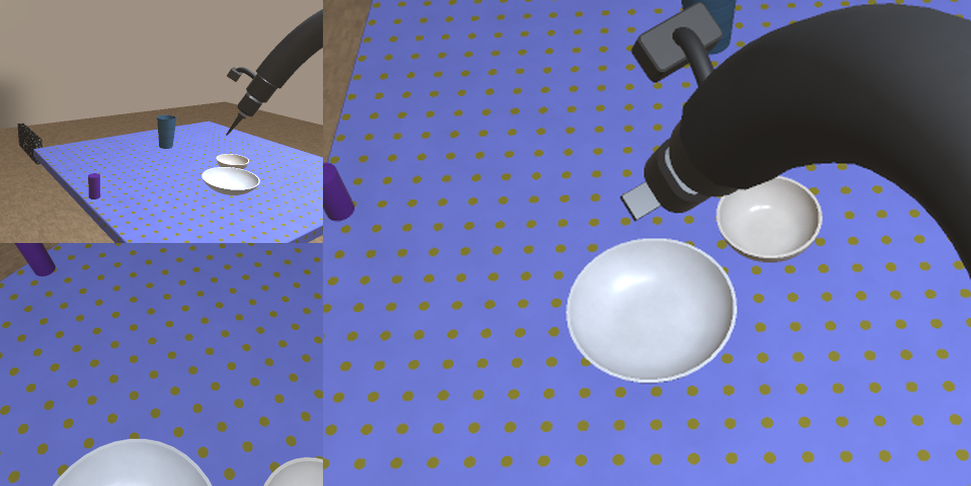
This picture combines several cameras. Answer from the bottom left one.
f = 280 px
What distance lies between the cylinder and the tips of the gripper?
36.0 centimeters.
